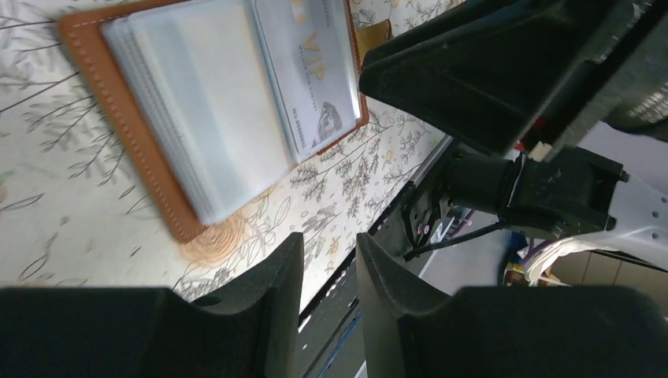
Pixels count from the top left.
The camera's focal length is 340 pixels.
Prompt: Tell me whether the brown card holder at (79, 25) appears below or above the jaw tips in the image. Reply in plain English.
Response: In the image, the brown card holder at (79, 25) is above the jaw tips.

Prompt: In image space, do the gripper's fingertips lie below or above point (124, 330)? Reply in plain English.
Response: In the photo, the gripper's fingertips are above point (124, 330).

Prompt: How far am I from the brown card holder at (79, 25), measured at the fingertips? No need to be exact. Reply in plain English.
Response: The brown card holder at (79, 25) is located 12 cm from the end effector's fingertips.

